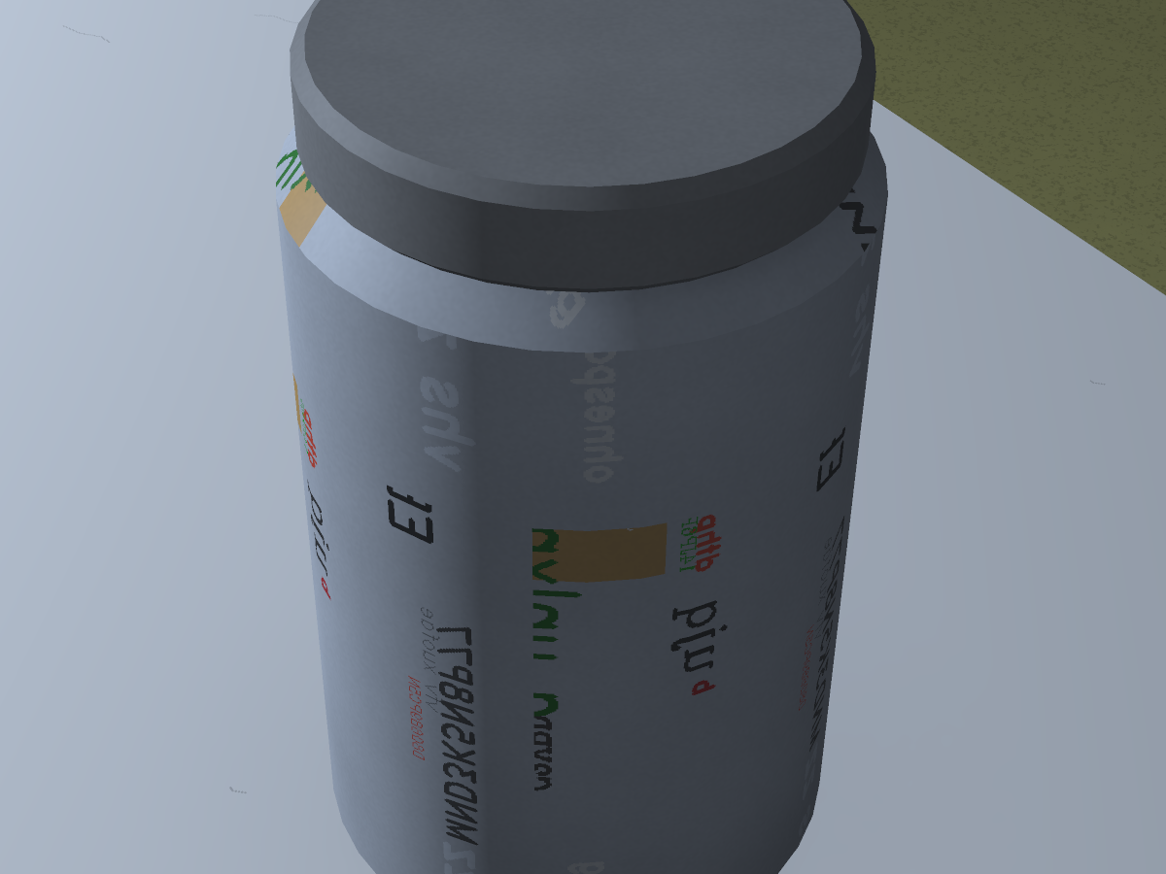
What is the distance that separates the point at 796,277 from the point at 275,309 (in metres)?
0.223

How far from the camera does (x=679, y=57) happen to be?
27.3 centimetres

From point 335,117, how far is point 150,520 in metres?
0.173

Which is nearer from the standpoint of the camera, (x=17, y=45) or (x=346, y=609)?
(x=346, y=609)

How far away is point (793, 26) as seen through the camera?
0.279 m

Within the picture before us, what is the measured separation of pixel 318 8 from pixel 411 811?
4.70 inches

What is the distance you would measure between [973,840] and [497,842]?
0.087 meters

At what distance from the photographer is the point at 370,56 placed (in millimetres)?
272

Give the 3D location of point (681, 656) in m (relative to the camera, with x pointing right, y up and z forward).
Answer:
(0.013, -0.030, 0.295)

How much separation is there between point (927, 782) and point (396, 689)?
4.16 inches

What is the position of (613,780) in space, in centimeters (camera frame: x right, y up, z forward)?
(0.4, -4.9, 30.8)

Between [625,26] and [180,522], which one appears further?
[180,522]

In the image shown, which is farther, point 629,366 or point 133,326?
point 133,326

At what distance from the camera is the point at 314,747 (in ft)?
1.223

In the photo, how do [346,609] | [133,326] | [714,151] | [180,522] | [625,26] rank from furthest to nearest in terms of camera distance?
[133,326] → [180,522] → [346,609] → [625,26] → [714,151]

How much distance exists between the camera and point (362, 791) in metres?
0.334

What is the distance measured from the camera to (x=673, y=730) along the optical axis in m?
0.304

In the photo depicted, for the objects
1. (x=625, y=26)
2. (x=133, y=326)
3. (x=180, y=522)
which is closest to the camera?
(x=625, y=26)

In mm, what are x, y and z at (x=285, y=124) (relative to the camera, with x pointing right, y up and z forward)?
(-72, 76, 527)

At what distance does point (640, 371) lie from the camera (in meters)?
0.261

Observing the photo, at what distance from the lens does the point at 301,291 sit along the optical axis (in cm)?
28.0

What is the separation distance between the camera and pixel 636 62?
0.272 metres

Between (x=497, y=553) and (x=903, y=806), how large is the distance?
0.114 metres
